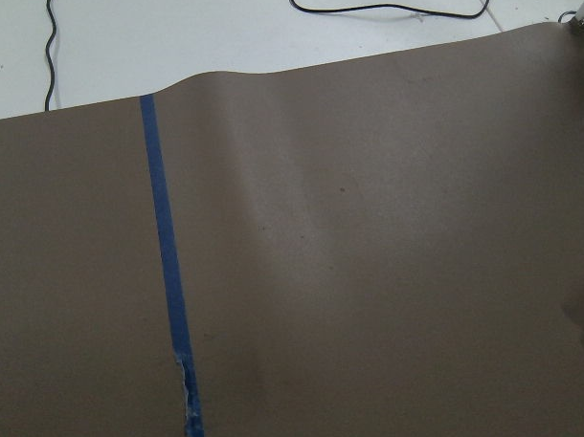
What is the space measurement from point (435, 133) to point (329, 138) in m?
0.079

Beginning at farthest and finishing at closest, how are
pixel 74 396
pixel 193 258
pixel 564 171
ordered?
pixel 564 171, pixel 193 258, pixel 74 396

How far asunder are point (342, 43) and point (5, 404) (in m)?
0.470

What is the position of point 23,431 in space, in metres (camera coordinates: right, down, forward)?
(-0.142, 0.113, 0.233)

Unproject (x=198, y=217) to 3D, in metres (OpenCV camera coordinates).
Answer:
(-0.062, -0.001, 0.295)

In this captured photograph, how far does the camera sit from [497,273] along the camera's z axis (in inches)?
11.13

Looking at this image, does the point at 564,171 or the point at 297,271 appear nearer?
the point at 297,271

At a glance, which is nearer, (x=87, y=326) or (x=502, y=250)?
(x=87, y=326)

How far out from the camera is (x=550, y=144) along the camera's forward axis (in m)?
0.331

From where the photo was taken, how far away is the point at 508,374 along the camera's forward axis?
9.99 inches

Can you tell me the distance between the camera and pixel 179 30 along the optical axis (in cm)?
52.7

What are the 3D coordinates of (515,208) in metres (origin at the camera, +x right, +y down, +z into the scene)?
(0.152, -0.007, 0.305)

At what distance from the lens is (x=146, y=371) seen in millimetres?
249

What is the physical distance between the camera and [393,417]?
0.242 meters

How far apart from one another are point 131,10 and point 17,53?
0.140m

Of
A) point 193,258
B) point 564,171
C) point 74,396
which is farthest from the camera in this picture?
point 564,171

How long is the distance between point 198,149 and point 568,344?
0.267 meters

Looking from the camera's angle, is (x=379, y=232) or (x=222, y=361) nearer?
(x=222, y=361)

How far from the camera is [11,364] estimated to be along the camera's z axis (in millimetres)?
249

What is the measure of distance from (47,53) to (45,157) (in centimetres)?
25.8

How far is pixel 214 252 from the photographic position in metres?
0.283

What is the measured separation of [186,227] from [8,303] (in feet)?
0.374

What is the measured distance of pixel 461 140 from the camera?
1.085ft
